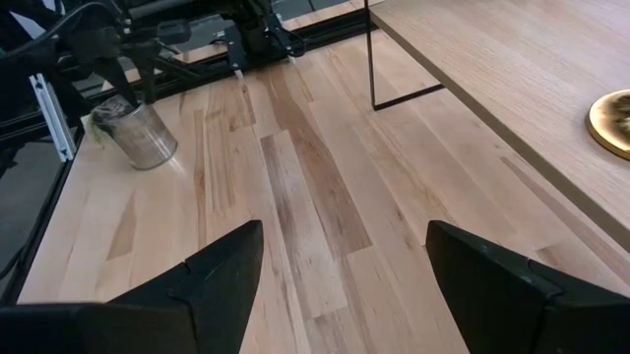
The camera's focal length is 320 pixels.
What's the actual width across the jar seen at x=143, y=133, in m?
0.071 meters
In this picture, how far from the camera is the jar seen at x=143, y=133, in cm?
47.6 centimeters
